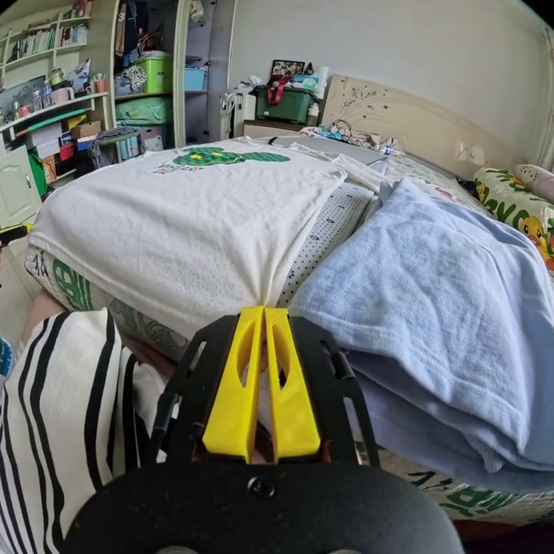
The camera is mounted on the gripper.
So is the spot at pixel 364,217 further from the camera than 8 inches, would you say?
Answer:
Yes
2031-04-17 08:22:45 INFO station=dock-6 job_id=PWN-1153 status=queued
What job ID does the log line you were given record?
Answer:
PWN-1153
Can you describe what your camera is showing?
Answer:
My gripper with yellow fingertips is at the edge of a bed where a white garment and a light blue one are spread out, with cluttered shelves and an open wardrobe in the background.
Find the distance between the folded light blue garment at 457,301 and the spot at pixel 364,217.
Answer:
10.3 inches
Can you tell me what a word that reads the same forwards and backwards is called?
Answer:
A palindrome
Give me the depth of the spot at pixel 75,239.
Answer:
12.0 inches
What's the depth of the folded light blue garment at 457,301 in this frame?
Answer:
7.2 inches
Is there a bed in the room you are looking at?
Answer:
Yes, there is a bed with clothes laid out on it.
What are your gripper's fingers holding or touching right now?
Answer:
The yellow fingertips appear to be pinching or touching the edge of the white garment on the bed.
